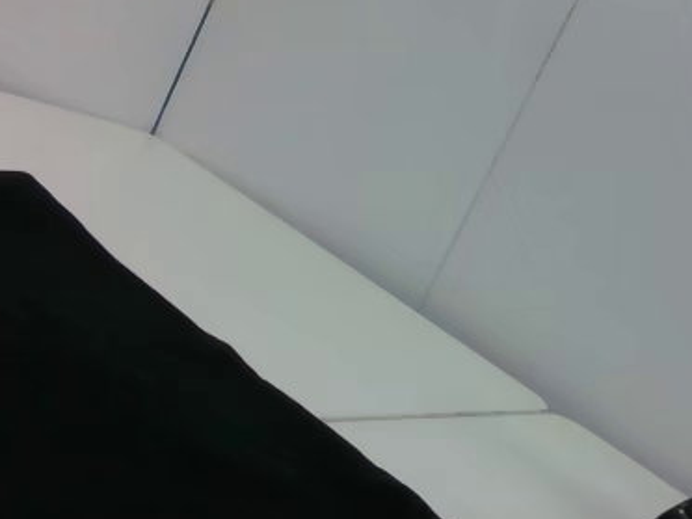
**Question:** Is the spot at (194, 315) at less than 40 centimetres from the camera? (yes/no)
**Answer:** No.

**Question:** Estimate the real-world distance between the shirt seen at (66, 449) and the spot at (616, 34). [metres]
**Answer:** About 0.69 metres.

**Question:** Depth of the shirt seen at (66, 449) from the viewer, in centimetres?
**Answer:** About 52 centimetres.

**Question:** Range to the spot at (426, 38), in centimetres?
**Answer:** About 112 centimetres.

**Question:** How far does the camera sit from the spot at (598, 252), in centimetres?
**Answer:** About 103 centimetres.

